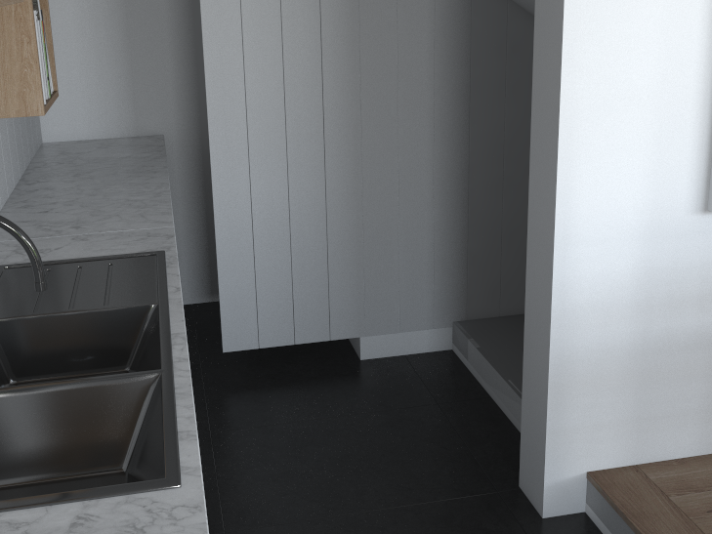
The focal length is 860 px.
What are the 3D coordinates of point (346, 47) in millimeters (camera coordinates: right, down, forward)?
(-40, -859, 3323)

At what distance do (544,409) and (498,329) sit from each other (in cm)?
113

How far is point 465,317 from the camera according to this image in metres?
3.83

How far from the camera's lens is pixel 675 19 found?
2299mm

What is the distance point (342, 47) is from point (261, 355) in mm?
1398

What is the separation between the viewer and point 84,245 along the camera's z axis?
2.47m

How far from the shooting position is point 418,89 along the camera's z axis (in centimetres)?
344

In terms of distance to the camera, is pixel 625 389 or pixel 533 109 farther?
pixel 625 389

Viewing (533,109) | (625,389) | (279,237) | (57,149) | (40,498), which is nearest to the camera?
(40,498)

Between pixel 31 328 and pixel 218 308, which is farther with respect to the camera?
pixel 218 308

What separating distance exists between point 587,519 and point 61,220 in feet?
6.18

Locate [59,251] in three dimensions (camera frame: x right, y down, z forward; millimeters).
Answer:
(-845, -44, 2425)

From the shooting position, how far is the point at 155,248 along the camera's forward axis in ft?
7.98

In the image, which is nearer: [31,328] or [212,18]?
[31,328]

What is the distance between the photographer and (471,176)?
3.62m

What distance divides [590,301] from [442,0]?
4.76 ft

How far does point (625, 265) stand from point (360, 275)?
137cm

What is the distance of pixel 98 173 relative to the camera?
336 cm

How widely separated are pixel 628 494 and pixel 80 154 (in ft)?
8.39

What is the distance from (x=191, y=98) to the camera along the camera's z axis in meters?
4.09

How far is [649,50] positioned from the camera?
2312mm

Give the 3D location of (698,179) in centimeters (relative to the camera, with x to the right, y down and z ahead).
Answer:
(97, -25, 247)

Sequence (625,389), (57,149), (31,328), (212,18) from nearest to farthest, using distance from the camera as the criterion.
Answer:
(31,328)
(625,389)
(212,18)
(57,149)
